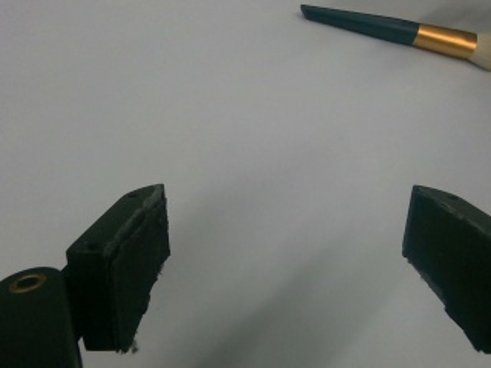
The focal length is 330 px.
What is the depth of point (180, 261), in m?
0.171
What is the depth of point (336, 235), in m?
0.183
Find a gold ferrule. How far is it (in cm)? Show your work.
Position in the image: (448, 42)
Edges: (418, 34), (475, 47)
Span in pixels = sqrt((475 - 418)**2 + (47 - 34)**2) = 58 px
True span ~ 4.5 cm
Depth = focal length * true span / span in pixels = 330 * 4.5 / 58 = 25.6 cm
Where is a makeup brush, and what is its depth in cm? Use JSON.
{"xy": [487, 49], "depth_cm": 25.9}
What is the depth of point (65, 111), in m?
0.224
